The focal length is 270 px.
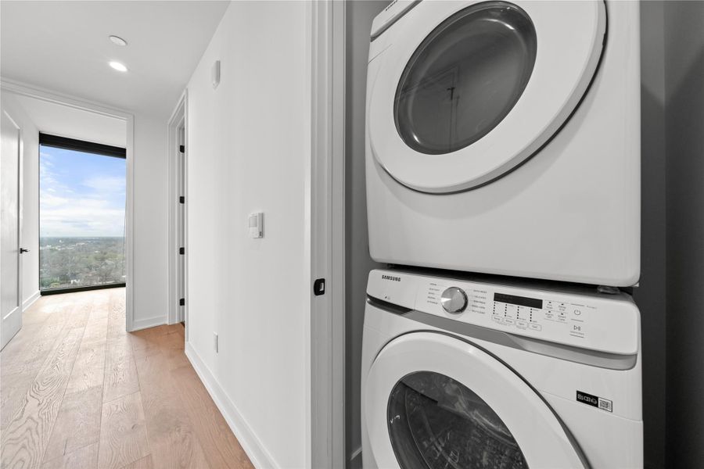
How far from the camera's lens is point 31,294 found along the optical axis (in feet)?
11.4

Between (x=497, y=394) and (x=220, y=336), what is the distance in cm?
150

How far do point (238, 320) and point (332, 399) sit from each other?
0.71 meters

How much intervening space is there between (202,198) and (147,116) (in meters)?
1.72

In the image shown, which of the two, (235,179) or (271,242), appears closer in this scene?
(271,242)

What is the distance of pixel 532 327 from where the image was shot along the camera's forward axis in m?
0.50

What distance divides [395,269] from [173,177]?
2.93 m

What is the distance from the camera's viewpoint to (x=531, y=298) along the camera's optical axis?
518mm

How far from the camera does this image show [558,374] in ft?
1.54

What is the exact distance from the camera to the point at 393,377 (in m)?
0.69

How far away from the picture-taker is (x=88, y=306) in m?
3.38

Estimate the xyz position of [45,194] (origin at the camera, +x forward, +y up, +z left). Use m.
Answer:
(3.77, 0.56, 4.27)

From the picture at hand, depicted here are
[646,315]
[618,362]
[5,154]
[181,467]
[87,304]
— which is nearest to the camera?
[618,362]

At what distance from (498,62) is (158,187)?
10.8 feet

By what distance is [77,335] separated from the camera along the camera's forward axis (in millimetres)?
2504

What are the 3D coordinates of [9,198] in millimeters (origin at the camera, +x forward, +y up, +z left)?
(2383, 320, 3012)

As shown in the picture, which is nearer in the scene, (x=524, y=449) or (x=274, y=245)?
(x=524, y=449)

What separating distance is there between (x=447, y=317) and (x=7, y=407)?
2435 millimetres

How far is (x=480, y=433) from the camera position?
1.98ft

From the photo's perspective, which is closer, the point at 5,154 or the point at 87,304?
the point at 5,154

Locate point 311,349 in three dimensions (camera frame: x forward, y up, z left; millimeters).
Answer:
(808, -344, 120)

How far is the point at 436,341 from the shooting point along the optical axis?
0.60 metres

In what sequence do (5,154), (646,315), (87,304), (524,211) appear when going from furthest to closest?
(87,304) → (5,154) → (646,315) → (524,211)
